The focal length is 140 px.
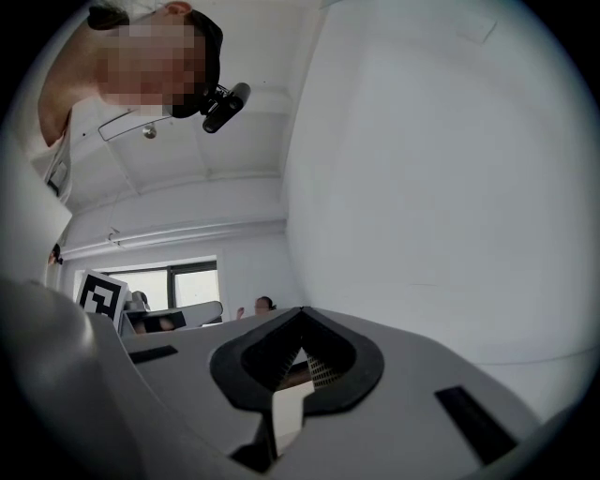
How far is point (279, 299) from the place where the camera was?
5.788 ft

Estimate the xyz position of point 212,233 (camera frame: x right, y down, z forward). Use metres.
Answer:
(-1.196, -0.073, 1.720)

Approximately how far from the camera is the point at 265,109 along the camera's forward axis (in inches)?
55.32

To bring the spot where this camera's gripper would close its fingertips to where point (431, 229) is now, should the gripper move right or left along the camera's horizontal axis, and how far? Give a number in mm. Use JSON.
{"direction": "right", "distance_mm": 356}

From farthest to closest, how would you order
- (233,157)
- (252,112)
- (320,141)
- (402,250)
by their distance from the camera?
(233,157) → (252,112) → (320,141) → (402,250)

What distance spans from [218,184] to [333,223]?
7.309ft

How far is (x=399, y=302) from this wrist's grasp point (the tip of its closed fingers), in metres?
0.497

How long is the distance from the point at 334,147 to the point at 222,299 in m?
1.998

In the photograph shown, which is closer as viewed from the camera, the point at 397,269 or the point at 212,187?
the point at 397,269

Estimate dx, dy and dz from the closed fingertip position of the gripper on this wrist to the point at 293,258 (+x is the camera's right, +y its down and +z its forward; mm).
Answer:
(-89, 189, 1683)

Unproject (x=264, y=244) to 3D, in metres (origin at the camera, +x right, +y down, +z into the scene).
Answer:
(-0.528, 0.071, 2.002)

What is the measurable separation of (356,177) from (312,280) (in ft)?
3.090

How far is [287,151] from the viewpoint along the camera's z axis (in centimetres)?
186.8

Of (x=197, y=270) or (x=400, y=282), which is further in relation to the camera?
(x=197, y=270)

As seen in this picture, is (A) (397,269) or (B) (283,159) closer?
(A) (397,269)

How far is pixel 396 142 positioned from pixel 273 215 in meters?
1.586

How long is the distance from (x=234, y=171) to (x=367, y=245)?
2.606m

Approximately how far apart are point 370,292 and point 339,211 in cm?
42.4

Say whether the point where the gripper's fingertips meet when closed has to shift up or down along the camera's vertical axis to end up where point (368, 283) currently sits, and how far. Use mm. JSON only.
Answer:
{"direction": "down", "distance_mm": 140}

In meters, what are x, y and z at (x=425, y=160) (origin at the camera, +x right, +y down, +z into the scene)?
(0.332, -0.211, 0.279)

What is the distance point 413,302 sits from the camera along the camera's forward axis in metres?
0.361

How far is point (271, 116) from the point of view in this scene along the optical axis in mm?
1623

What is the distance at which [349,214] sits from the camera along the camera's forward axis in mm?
647

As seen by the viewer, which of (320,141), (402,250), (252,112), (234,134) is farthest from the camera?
(234,134)

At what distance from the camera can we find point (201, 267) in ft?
6.337

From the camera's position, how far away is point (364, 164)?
0.499 meters

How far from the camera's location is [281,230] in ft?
6.809
